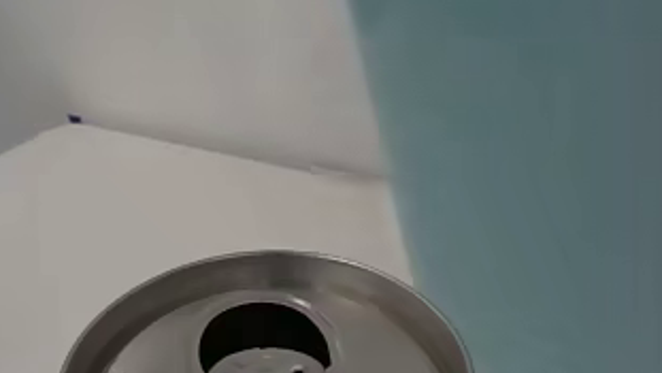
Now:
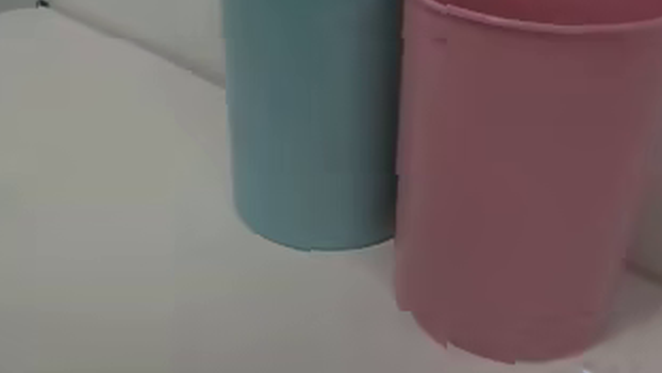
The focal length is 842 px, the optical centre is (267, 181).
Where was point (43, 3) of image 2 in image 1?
[73, 118]
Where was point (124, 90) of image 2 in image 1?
[201, 217]
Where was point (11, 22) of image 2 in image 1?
[36, 153]
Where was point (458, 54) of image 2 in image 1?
out of view
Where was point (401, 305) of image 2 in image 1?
out of view
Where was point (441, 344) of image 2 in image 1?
out of view
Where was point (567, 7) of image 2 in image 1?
out of view
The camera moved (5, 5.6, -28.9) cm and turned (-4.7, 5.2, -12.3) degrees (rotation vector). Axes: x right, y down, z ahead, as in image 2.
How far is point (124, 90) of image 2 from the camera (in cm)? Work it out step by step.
Match in image 1: (201, 217)
Lens distortion: small
Corrected for the turn = (201, 217) rotated by (4.7, -5.2, 12.3) degrees = (125, 125)
Disparity in y = 125 - 90 = 35 px
Pixels from centre = 125 - 181 = -56 px
Depth = (focal length * move down - pixels from centre * move ahead) / disparity = (842 * 5.6 - (-56) * (-28.9)) / 35 = (4715.2 - 1618.4) / 35 = 3096.8 / 35 = 88.5 cm
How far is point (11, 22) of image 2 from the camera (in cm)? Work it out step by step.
Match in image 1: (36, 153)
Lens distortion: small
Corrected for the turn = (36, 153) rotated by (4.7, -5.2, 12.3) degrees = (-31, 23)
Disparity in x = -31 - 11 = -42 px
Pixels from centre = -31 - 267 = -298 px
Depth = (focal length * move right - pixels from centre * move ahead) / disparity = (842 * 5 - (-298) * (-28.9)) / (-42) = (4210 - 8612.2) / (-42) = -4402.2 / (-42) = 104.8 cm
